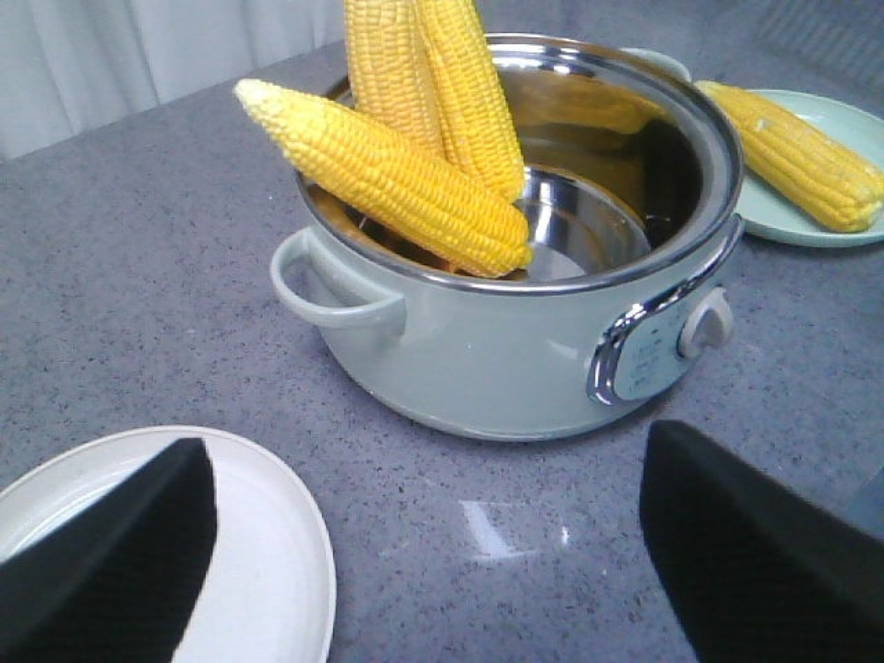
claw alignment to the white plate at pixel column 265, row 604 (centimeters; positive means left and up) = +7, -19
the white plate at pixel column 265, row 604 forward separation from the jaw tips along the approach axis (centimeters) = 15
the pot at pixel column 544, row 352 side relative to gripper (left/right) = right
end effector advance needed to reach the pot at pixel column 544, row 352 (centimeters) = 18
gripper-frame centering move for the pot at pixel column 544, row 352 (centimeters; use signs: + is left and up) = -6, -7
